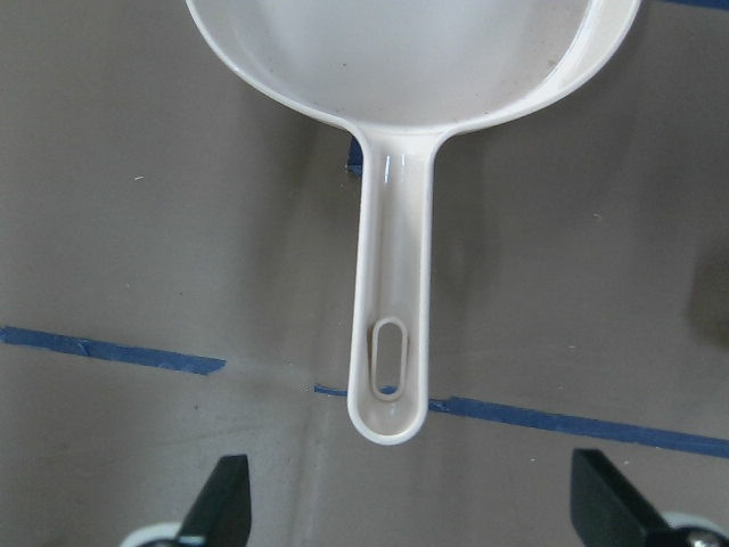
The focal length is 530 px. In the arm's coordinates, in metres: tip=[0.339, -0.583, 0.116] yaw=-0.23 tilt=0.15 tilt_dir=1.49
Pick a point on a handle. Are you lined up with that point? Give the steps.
Handle: at (395, 210)
Going straight down, the gripper lands at: (399, 418)
Offset right in the image ≈ 0.000 m
Offset up in the image ≈ 0.087 m
Image right, in the arm's axes = (cos(yaw), sin(yaw)) = (cos(-0.23), sin(-0.23)) = (0.974, -0.228)
Image up, in the arm's axes = (-sin(yaw), cos(yaw)) = (0.228, 0.974)
Move = offset right × image right + offset up × image up = 0.000 × (0.974, -0.228) + 0.087 × (0.228, 0.974) = (0.020, 0.085) m
New position = tip + move = (0.339, -0.583) + (0.020, 0.085) = (0.359, -0.498) m
Length of the move = √(0.020² + 0.085²) = 0.087 m
Lined up (within 0.02 m)? 0.087 ≥ 0.02, so no
